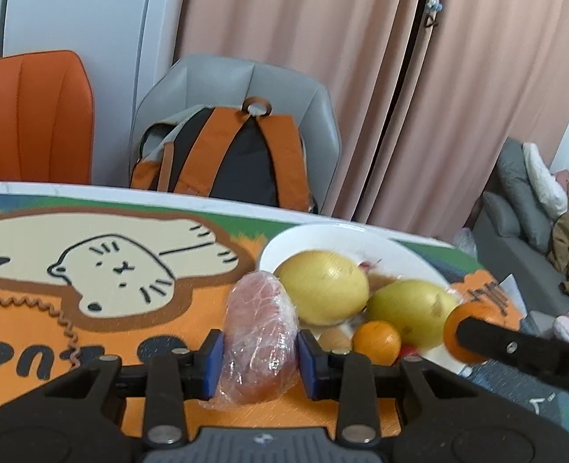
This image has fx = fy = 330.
Q1. Please tell me whether the white plate at pixel <354, 238> or the orange-black backpack at pixel <230, 158> is farther from the camera. Tell me briefly.
A1. That's the orange-black backpack.

Q2. Which of the orange chair at pixel <17, 118> and the cat-print mat at pixel <43, 274> is the camera farther from? Tell me briefly.
A2. The orange chair is further away.

Q3. Range to the brown longan at pixel <334, 339>, in centimetres? Tell me briefly.
A3. Its depth is about 23.3 cm.

Q4. depth check: the spot at <21, 30> vs the spot at <386, 39>, which is farther
Tell me briefly.
A4. The spot at <386, 39> is more distant.

Q5. Based on this photo, what's the distance between the brown longan at pixel <334, 339> and the spot at <386, 39>, in centimetres? Tell me briefly.
A5. It comes to 141.9 cm.

Q6. Checking: how far is the spot at <5, 129> from my camera right now, in centimetres? Tell me briefly.
A6. About 62.7 cm from the camera.

Q7. which is nearer, the spot at <328, 274> or the spot at <498, 340>
Tell me briefly.
A7. The spot at <498, 340> is closer to the camera.

